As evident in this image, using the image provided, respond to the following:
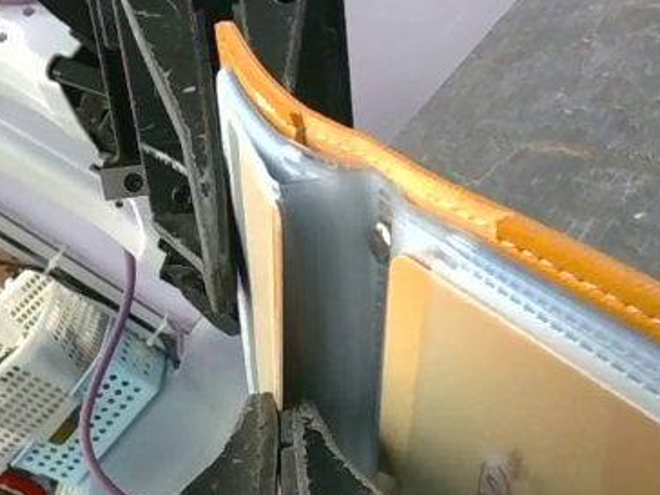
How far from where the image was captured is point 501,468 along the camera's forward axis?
10.9 cm

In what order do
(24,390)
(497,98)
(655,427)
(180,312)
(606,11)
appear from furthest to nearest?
(180,312), (24,390), (497,98), (606,11), (655,427)

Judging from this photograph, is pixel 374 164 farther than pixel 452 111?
No

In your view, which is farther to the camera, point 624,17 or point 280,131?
point 624,17

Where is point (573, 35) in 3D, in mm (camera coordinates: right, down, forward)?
(174, -151, 587)

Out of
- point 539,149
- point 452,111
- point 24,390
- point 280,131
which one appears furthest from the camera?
point 24,390

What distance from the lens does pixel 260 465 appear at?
0.334 ft

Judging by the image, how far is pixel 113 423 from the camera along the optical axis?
88.6cm

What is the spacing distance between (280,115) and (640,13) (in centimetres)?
46.3

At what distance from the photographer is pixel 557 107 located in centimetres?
54.2

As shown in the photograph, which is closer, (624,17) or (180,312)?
(624,17)

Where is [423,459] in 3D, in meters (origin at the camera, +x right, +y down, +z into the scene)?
(0.015, 0.034, 0.124)

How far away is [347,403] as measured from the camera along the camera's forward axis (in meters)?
0.138

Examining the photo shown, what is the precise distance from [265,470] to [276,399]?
0.034m

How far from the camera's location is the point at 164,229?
22.7 centimetres

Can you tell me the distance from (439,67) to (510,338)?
746mm

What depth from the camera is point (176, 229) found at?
223mm

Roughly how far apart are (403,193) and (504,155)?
0.463 meters

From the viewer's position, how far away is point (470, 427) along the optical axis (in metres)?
0.112

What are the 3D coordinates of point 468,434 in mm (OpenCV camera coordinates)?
(20, 27, 113)

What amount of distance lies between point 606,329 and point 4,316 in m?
1.166

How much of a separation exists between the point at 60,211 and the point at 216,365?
9.71 inches

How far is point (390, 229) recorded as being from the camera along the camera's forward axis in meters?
0.117
